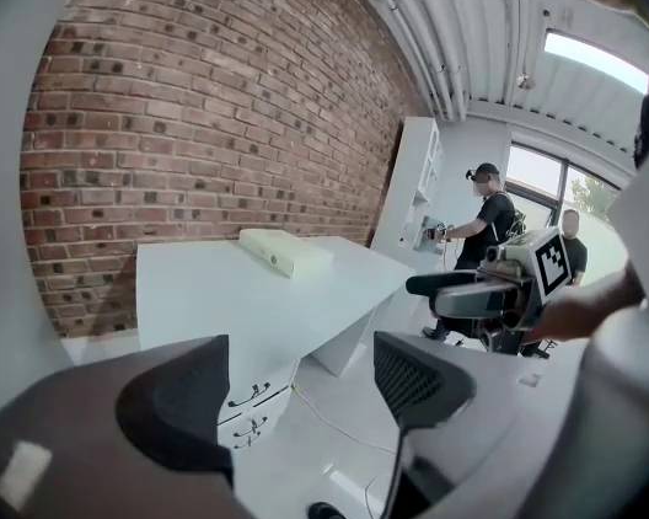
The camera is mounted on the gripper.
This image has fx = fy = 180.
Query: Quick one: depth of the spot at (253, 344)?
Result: Close to 0.320 m.
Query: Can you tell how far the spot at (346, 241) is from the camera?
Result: 1.293 m from the camera.
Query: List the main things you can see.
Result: A brick wall, a white desk with drawers, a pale box-like object, a tall white shelf unit, two people, a window, a ceiling light, a cable and a gripper with a black-and-white marker.
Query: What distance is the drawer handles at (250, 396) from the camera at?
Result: Its depth is about 0.381 m.
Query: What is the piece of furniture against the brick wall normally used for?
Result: It is a desk, normally used for working at and for keeping things in its drawers.
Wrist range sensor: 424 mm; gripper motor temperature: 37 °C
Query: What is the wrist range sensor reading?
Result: The wrist range sensor reads 424 mm.
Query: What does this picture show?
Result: A wide-angle view of a room with a brick wall, a white desk with a pale box-like object on it, and people near a window, one of them wearing a cap and holding a device, with gripper parts in the foreground.
